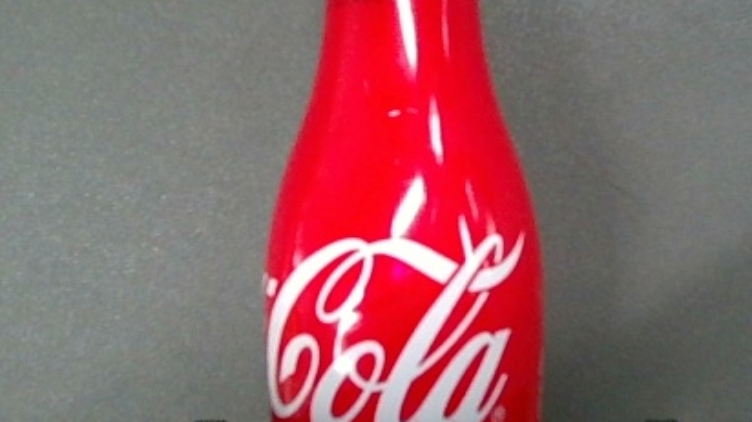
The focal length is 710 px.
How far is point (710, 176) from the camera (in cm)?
15.7
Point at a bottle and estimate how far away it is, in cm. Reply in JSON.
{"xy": [404, 282], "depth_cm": 11.0}
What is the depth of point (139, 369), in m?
0.164
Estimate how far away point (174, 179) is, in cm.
16.0
